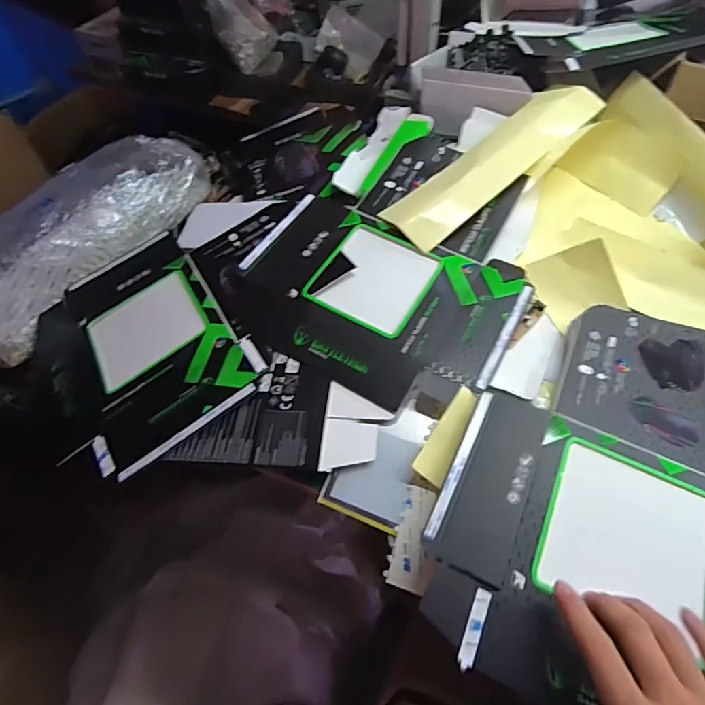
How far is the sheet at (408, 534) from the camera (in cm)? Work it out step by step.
Opposite edges: (423, 488), (403, 591)
Real size: about 9.2 cm
Apparent size = sqrt((423 - 403)^2 + (591 - 488)^2) = 105 px
Focal length: about 470 px
Distance = focal length * real size / apparent size = 470 * 9.2 / 105 = 41.2 cm
